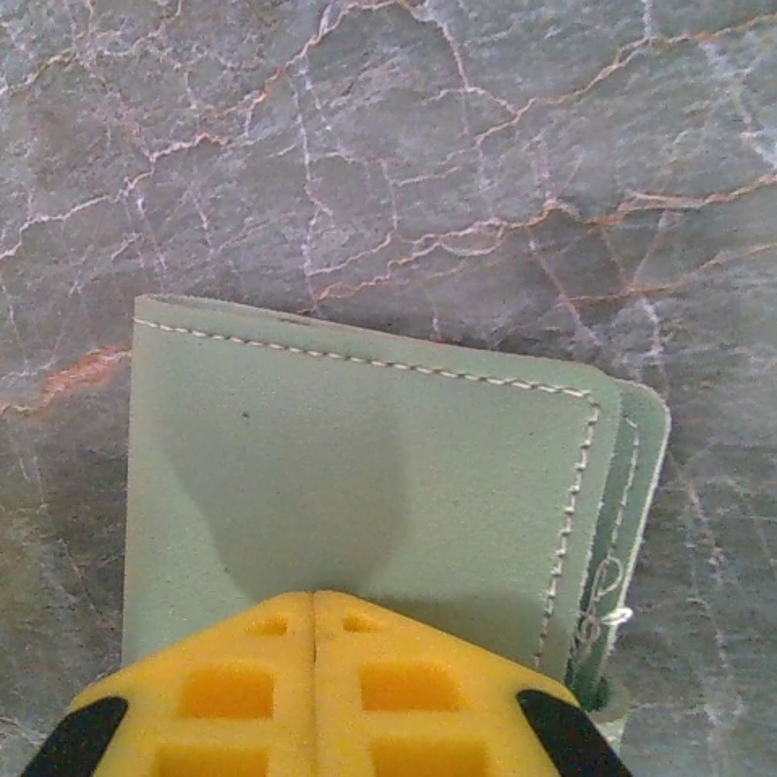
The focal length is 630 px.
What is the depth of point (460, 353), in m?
0.084
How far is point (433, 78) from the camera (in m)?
0.090
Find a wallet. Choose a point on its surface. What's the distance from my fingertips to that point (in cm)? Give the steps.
Where the fingertips would meet: at (318, 621), depth ≈ 9.3 cm
Wallet: at (455, 486), depth ≈ 8.4 cm
Ahead = object depth - fingertip depth = 8.4 - 9.3 = -0.9 cm
Right of the fingertips ≈ 1.8 cm
Down from the fingertips ≈ -2.1 cm
Distance = sqrt(ahead^2 + right^2 + down^2) = sqrt((-0.9)^2 + 1.8^2 + (-2.1)^2) = 2.9 cm
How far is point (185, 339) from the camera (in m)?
0.095
